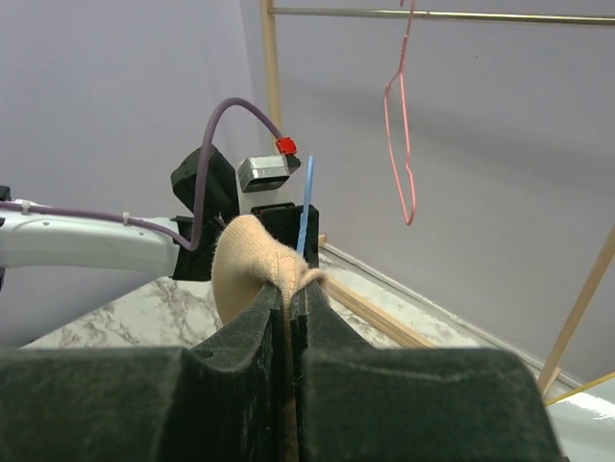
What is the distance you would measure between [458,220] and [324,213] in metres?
0.371

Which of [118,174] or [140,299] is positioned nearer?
[118,174]

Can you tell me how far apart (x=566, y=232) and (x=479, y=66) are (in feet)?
0.945

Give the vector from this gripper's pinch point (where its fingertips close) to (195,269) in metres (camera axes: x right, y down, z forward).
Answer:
(-0.132, 0.026, 0.312)

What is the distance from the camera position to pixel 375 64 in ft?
2.312

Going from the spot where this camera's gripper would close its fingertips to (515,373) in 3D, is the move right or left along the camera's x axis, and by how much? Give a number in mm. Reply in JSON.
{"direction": "right", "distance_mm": 25}

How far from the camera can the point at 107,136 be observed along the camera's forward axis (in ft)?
2.510

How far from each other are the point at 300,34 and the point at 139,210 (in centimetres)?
53.2

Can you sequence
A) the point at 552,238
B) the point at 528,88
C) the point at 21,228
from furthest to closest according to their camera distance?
the point at 552,238
the point at 528,88
the point at 21,228

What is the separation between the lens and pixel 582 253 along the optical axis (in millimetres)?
576

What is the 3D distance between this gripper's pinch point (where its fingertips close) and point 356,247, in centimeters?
81.8

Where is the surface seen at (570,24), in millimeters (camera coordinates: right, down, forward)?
(271, -216, 388)

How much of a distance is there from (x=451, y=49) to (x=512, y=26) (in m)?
0.093

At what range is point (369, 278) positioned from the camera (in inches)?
35.98

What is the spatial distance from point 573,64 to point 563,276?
12.67 inches

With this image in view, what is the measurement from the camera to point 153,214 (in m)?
0.901

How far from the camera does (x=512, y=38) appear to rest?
527 millimetres

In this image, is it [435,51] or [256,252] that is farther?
[435,51]

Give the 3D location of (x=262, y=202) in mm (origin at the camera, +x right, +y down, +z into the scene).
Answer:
(-49, -31, 396)

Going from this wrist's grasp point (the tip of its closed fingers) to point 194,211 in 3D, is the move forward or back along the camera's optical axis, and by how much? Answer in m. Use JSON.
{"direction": "forward", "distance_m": 0.265}

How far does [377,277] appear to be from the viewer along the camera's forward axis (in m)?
0.914

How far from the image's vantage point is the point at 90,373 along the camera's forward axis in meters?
0.033

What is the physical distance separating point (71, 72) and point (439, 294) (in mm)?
843

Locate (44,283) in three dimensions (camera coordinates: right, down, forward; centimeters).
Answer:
(-55.4, 10.6, 78.3)

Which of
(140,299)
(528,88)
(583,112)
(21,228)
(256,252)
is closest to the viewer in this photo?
(256,252)

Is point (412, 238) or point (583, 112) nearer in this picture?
point (583, 112)

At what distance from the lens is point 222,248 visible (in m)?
0.153
